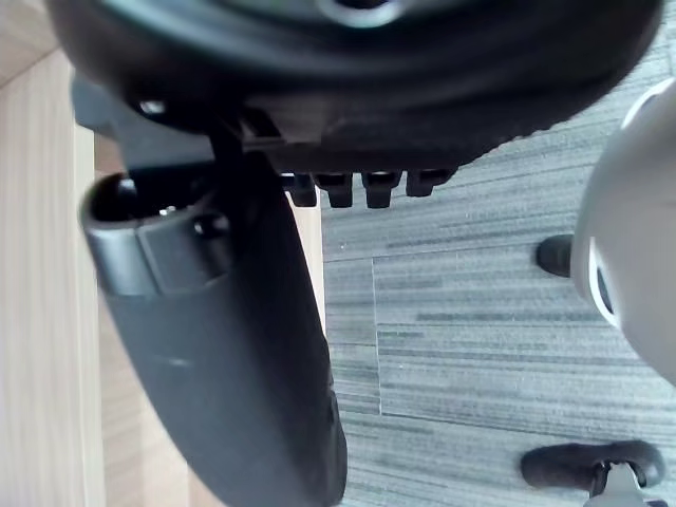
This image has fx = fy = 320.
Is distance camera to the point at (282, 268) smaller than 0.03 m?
nope
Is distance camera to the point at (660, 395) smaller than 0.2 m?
nope
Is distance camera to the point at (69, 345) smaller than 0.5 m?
yep
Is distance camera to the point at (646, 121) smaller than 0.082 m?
nope
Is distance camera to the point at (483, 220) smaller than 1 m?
yep
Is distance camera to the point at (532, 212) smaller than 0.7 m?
yep
